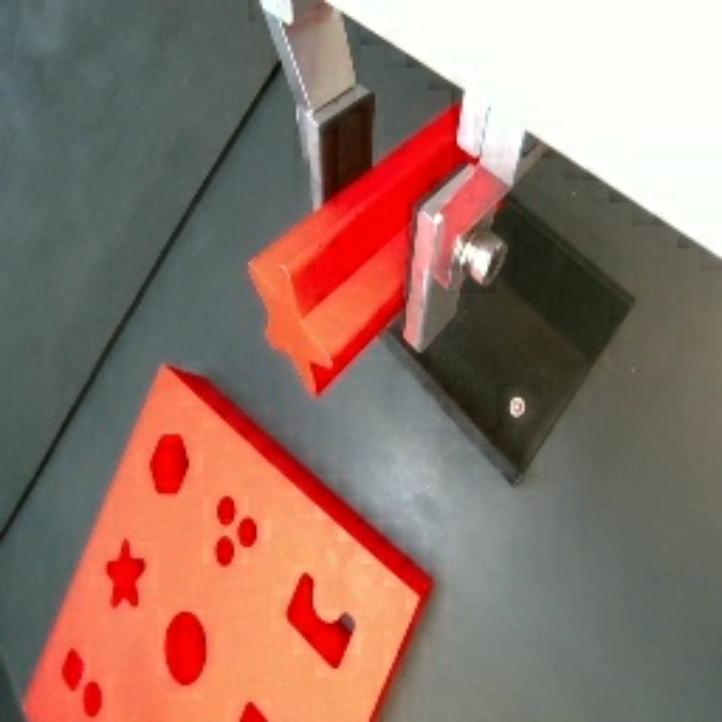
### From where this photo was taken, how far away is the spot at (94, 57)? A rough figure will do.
That's 0.36 meters.

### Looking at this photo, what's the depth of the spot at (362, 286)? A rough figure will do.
The spot at (362, 286) sits about 0.13 meters away.

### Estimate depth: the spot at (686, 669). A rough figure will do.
Roughly 0.25 meters from the viewpoint.

